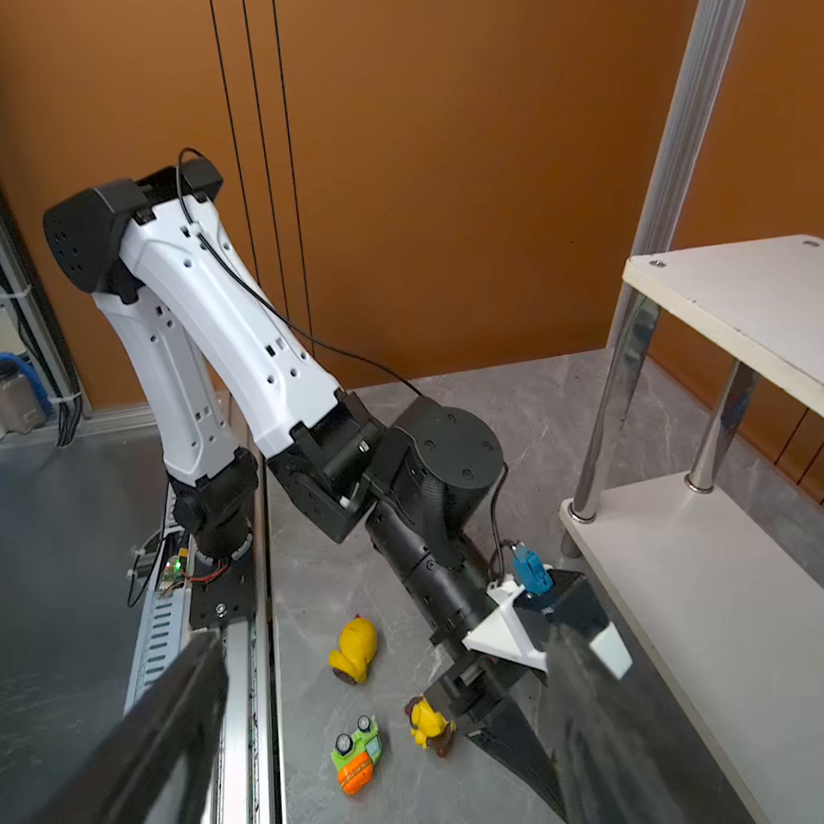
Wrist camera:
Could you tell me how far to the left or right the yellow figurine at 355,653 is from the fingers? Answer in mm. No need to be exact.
25 mm to the left.
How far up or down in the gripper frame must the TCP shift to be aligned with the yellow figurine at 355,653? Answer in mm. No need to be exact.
356 mm down.
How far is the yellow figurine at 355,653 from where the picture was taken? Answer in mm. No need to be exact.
About 478 mm.
